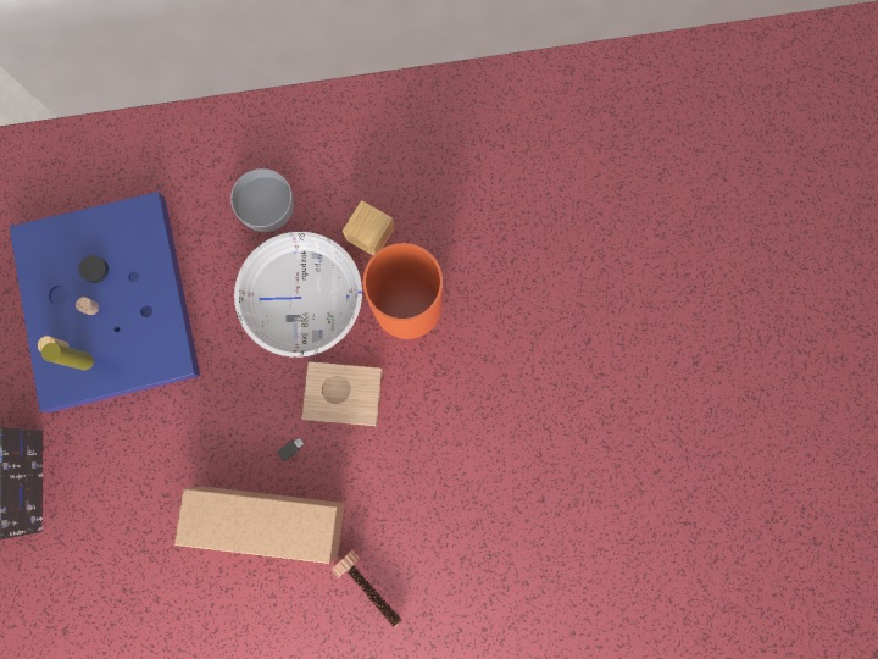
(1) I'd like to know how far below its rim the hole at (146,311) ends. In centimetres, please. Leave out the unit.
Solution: 0.6
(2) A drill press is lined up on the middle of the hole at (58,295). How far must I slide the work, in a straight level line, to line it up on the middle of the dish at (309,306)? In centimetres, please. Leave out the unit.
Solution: 23.7
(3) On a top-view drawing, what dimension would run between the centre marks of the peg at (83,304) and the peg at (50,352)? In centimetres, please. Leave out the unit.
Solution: 5.3
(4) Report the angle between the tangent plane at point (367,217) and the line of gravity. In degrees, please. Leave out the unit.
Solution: 90
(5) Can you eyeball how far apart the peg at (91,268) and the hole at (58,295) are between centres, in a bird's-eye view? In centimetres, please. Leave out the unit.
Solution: 4.3
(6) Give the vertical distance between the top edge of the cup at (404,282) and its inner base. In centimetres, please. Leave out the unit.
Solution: 10.7
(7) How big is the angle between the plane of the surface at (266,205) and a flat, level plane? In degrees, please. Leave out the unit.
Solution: 0
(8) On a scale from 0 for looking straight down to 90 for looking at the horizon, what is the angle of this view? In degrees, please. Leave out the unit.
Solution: 9
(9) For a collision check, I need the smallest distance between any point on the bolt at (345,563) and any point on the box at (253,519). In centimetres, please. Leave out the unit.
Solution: 0.5
